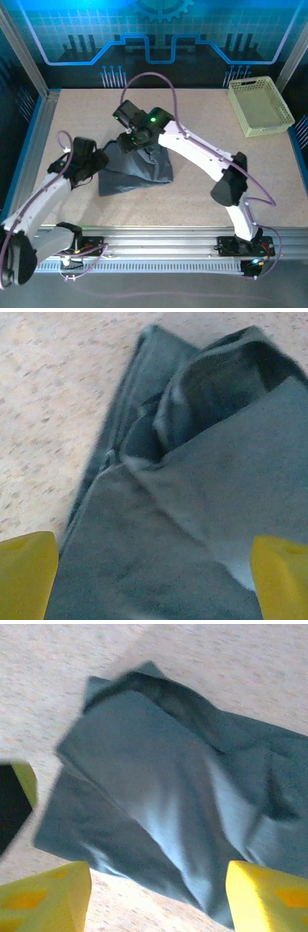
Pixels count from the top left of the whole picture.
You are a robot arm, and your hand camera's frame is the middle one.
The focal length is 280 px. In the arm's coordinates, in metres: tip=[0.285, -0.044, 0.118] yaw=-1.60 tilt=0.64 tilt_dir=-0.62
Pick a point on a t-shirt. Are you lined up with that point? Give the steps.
T-shirt: pixel (222, 489)
Going straight down, the gripper lands at: (94, 503)
Gap right in the image ≈ 0.056 m
Gap up in the image ≈ 0.014 m
Image right, in the arm's axes = (cos(yaw), sin(yaw)) = (cos(-1.60), sin(-1.60)) = (-0.029, -1.000)
Image up, in the arm's axes = (-sin(yaw), cos(yaw)) = (1.000, -0.029)
Move = gap right * image right + gap up * image up = 0.056 * (-0.029, -1.000) + 0.014 * (1.000, -0.029) = (0.012, -0.056) m
New position = tip + move = (0.285, -0.044) + (0.012, -0.056) = (0.297, -0.100) m
Distance to move = sqrt(0.012^2 + (-0.056)^2) = 0.057 m
Lined up (within 0.02 m)? 0.057 >= 0.02, so no
